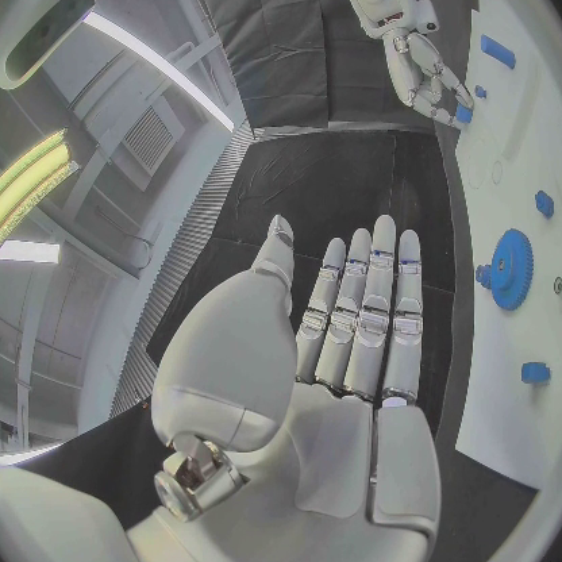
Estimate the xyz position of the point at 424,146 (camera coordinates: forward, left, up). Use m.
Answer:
(0.764, -0.836, 0.613)

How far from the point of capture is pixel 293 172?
3.557 feet

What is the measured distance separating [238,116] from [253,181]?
4.058 ft

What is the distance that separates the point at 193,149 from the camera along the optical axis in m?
1.99

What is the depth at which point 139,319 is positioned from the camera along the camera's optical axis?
1434mm

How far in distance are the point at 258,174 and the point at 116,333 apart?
1.94 m

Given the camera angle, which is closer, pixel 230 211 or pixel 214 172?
pixel 230 211

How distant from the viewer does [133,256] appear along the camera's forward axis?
5.814ft

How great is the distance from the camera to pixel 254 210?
3.716 ft

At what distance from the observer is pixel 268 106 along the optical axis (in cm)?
109.4

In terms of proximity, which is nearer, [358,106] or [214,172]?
[358,106]

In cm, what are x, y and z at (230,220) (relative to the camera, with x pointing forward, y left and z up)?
(120.8, 34.8, 33.2)

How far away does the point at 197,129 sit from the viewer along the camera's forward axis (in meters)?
2.05

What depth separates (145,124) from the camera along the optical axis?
1.47 meters

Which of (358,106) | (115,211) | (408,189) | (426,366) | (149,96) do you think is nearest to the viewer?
(426,366)

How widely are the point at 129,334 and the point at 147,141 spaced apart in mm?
1746

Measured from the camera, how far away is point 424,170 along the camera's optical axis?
727mm

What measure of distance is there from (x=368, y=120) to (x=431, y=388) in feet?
4.05

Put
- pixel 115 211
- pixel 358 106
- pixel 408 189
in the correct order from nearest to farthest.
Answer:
pixel 408 189
pixel 358 106
pixel 115 211

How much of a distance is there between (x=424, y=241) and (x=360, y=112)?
79.4 cm

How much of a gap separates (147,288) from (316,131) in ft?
6.08

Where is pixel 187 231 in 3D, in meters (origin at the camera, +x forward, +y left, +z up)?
(1.533, 0.861, 0.362)

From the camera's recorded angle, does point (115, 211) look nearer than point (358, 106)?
No
